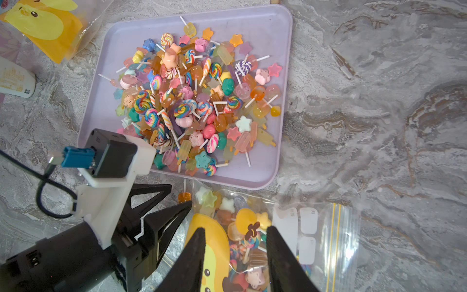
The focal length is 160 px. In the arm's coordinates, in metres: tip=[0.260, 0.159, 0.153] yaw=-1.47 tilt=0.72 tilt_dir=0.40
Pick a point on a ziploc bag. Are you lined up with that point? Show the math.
Ziploc bag: at (318, 228)
Where the gripper would land if it went straight down: (258, 205)
Error right in the picture: about 0.073 m
Error up in the picture: about -0.023 m
Picture right, in the arm's axes = (cos(yaw), sin(yaw)) = (cos(-1.47), sin(-1.47)) = (0.101, -0.995)
Picture up, in the arm's axes = (-sin(yaw), cos(yaw)) = (0.995, 0.101)
Move = error right * picture right + error up * picture up = 0.073 * (0.101, -0.995) + (-0.023) * (0.995, 0.101) = (-0.016, -0.075) m
New position = tip + move = (0.260, 0.159) + (-0.016, -0.075) = (0.244, 0.084) m
Length of the move = sqrt((-0.016)^2 + (-0.075)^2) = 0.077 m
Lined up (within 0.02 m)? 0.077 >= 0.02, so no
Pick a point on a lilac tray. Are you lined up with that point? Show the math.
Lilac tray: at (263, 23)
Where the gripper would land if it went straight down: (258, 205)
Error right in the picture: about 0.015 m
Error up in the picture: about 0.266 m
Picture right, in the arm's axes = (cos(yaw), sin(yaw)) = (cos(-1.47), sin(-1.47)) = (0.101, -0.995)
Picture up, in the arm's axes = (-sin(yaw), cos(yaw)) = (0.995, 0.101)
Move = error right * picture right + error up * picture up = 0.015 * (0.101, -0.995) + 0.266 * (0.995, 0.101) = (0.266, 0.012) m
New position = tip + move = (0.260, 0.159) + (0.266, 0.012) = (0.526, 0.171) m
Length of the move = sqrt(0.266^2 + 0.012^2) = 0.266 m
Lined up (within 0.02 m)? 0.266 >= 0.02, so no
